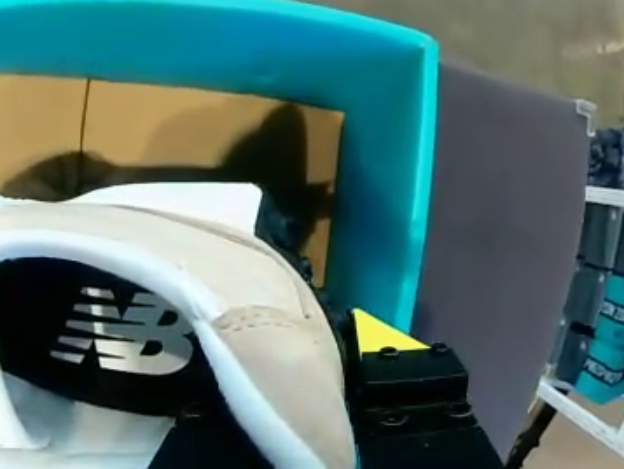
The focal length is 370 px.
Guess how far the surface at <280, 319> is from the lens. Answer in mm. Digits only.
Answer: 77
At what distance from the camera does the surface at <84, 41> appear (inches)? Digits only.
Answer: 6
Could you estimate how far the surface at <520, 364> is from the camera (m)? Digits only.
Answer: 0.39
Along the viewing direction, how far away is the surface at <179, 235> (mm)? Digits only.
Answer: 86
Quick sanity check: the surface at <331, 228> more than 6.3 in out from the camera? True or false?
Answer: True.
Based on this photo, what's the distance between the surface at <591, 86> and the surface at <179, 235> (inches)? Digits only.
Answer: 74
